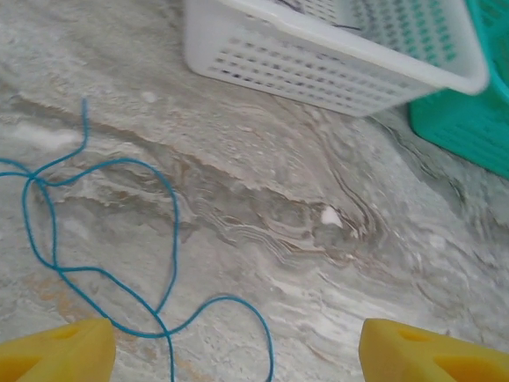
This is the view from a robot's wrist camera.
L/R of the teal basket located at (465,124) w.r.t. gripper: right
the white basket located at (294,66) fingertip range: 223 millimeters
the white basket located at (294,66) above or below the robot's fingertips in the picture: above
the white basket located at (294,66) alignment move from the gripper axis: 44 millimeters right, 56 millimeters up
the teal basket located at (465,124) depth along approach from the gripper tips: 280 millimeters
